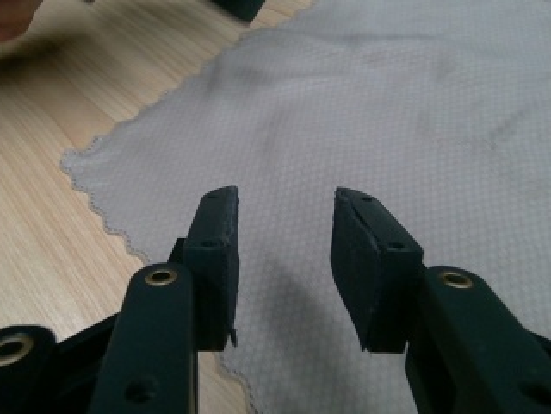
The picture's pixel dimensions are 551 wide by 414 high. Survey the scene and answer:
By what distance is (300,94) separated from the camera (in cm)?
18.1

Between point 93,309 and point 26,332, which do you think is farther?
point 93,309

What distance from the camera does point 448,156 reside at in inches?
6.21

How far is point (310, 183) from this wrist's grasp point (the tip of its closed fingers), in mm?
44

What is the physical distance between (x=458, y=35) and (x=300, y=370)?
0.612 ft

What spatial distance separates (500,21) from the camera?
0.206 meters

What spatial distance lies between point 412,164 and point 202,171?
0.087 meters

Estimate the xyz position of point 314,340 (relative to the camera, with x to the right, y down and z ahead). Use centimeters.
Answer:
(1.2, 4.3, 12.0)

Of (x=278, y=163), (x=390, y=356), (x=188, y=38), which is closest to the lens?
(x=390, y=356)

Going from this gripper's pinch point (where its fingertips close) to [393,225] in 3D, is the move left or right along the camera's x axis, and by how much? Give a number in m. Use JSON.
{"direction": "right", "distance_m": 0.022}

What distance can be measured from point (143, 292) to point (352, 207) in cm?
5.0

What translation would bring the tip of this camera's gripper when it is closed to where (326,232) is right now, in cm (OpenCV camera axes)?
(1.6, 0.3, 2.8)

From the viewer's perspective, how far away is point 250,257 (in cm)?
13.6

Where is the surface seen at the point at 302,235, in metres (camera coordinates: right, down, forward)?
(0.010, 0.011, 0.140)

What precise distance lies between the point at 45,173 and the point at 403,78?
0.172 metres

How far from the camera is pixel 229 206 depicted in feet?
0.291

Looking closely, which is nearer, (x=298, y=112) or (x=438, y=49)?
(x=298, y=112)

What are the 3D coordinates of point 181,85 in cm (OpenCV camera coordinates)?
(-4.8, -6.2, 18.8)

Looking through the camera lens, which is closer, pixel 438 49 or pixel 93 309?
pixel 93 309

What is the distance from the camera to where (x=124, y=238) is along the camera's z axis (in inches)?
5.56

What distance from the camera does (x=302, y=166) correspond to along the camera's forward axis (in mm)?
157

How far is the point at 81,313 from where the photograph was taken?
4.97 inches

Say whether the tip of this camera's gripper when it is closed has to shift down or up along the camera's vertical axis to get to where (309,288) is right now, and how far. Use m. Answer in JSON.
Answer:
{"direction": "down", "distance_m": 0.022}

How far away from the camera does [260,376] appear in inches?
4.51

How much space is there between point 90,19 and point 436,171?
216mm

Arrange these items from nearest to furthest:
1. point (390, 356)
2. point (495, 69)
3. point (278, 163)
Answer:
point (390, 356), point (278, 163), point (495, 69)

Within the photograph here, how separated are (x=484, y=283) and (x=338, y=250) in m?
0.034
